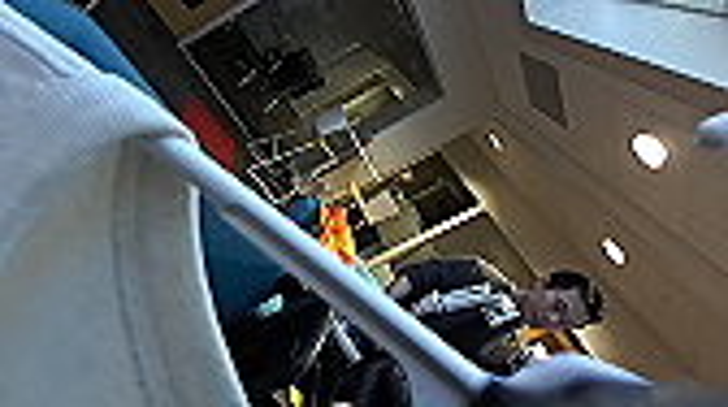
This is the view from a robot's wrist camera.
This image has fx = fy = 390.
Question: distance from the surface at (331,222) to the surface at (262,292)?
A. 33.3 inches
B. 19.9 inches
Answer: A

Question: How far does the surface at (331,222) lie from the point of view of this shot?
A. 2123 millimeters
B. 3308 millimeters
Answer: A

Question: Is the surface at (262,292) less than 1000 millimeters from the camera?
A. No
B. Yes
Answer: A

